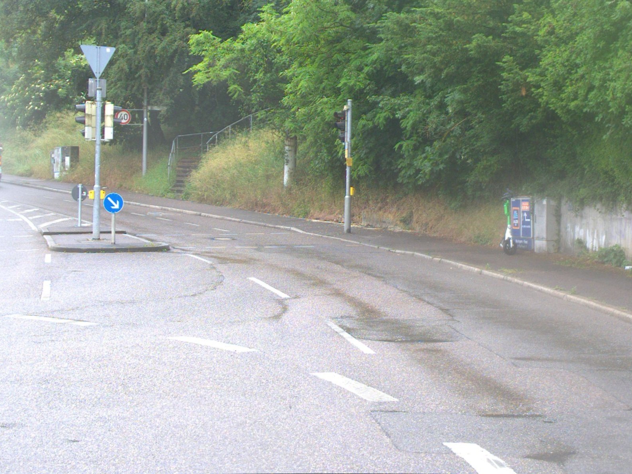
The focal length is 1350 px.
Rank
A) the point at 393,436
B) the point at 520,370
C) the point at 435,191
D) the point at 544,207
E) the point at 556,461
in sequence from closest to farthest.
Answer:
the point at 556,461
the point at 393,436
the point at 520,370
the point at 544,207
the point at 435,191

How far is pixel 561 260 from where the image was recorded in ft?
82.8

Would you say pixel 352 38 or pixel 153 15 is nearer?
pixel 352 38

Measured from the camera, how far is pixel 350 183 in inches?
1520

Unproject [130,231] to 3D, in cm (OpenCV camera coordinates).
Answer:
(-456, -13, 3320)

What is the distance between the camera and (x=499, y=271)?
22728 mm

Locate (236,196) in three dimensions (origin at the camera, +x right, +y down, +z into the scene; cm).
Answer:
(-265, -135, 4480)

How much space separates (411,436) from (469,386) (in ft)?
7.54

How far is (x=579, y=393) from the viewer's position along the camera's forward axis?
10723 millimetres

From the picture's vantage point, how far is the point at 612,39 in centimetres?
2036

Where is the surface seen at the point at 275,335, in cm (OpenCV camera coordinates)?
(-43, 104, 1439)

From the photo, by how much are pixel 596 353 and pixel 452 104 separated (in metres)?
19.3

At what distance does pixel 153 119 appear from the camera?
5636cm

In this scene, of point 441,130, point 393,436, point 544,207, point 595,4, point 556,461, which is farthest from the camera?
point 441,130

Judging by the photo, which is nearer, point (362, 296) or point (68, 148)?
point (362, 296)

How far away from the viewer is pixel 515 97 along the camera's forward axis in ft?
79.2

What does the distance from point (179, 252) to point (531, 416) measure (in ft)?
60.9

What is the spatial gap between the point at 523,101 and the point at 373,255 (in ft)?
17.3

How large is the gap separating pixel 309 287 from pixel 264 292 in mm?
893

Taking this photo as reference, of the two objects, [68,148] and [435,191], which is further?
[68,148]

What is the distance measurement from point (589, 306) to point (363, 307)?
306cm

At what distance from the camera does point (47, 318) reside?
16022 mm

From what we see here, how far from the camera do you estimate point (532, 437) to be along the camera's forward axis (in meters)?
8.95
